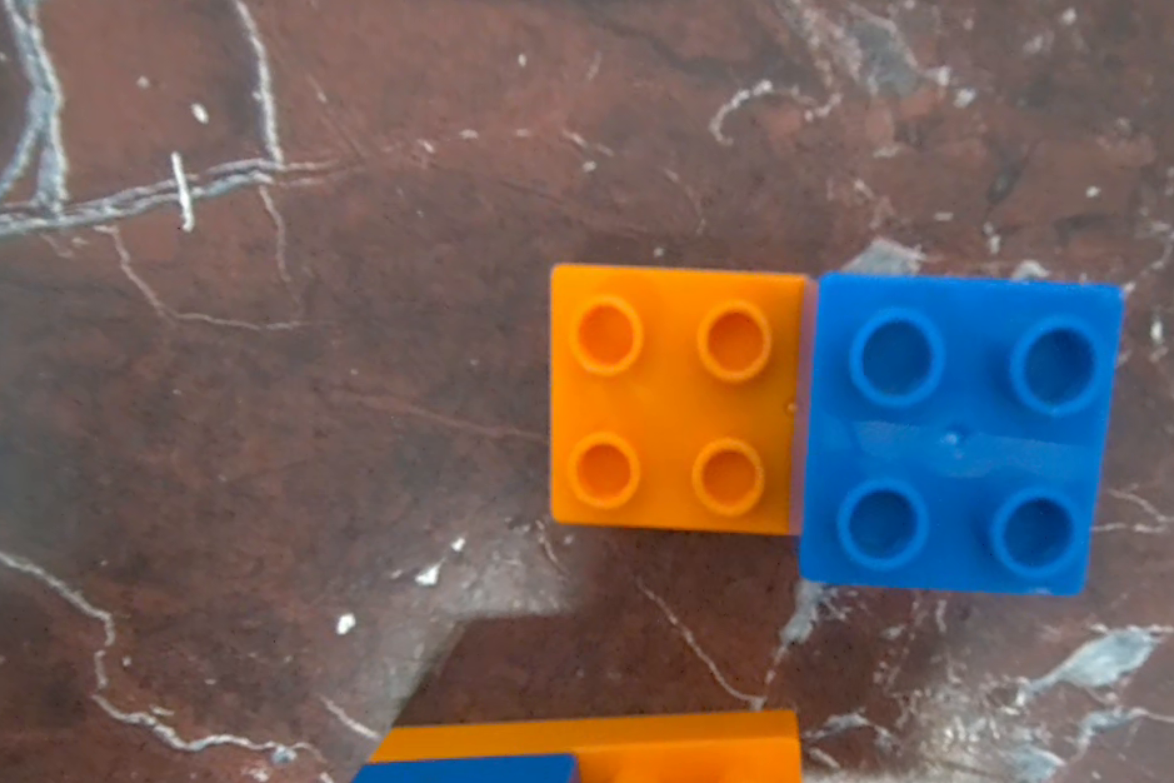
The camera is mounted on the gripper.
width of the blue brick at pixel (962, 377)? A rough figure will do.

32 millimetres

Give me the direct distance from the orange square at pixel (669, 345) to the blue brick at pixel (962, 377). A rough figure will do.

37 millimetres

